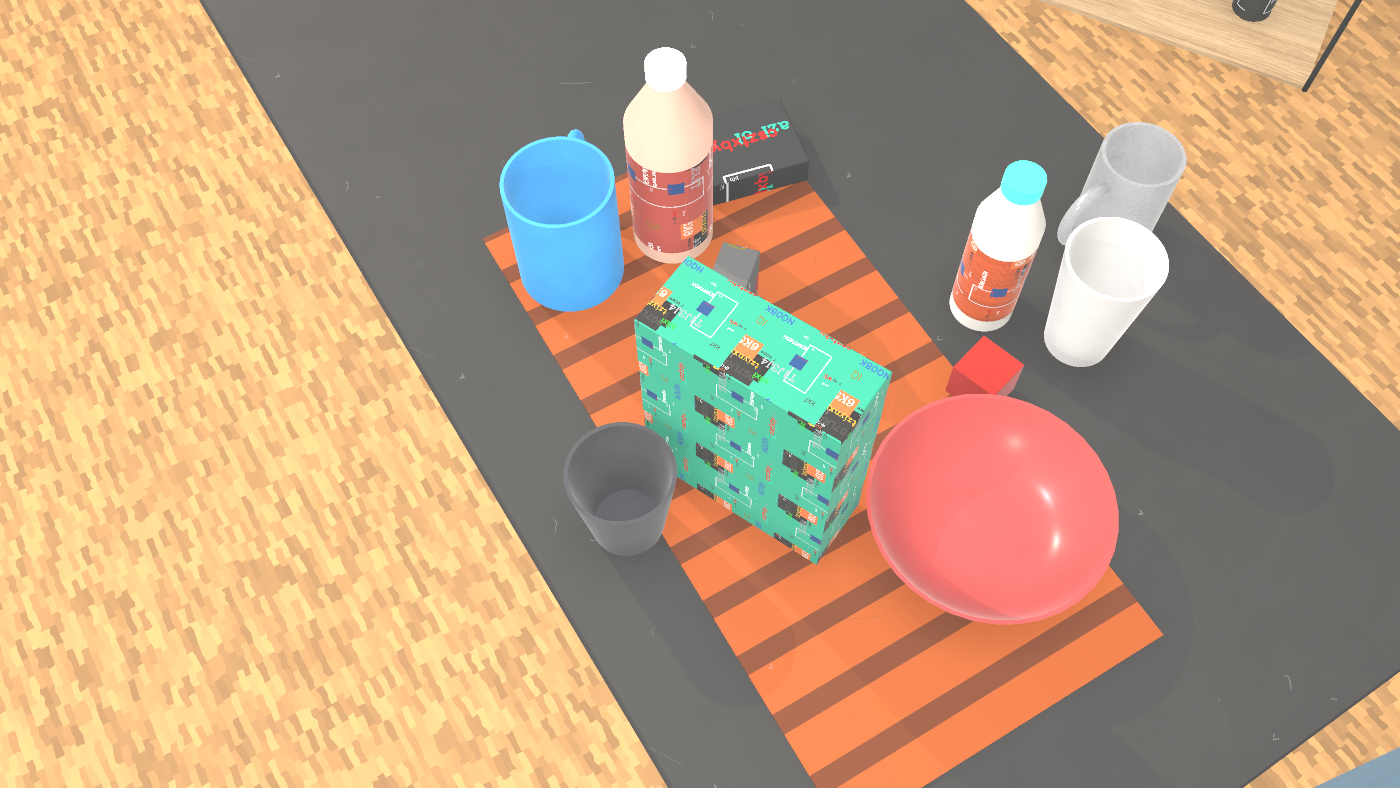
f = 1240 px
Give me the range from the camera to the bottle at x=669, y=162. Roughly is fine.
36 inches

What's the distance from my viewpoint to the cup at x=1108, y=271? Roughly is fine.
38 inches

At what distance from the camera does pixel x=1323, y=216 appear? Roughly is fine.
83 inches

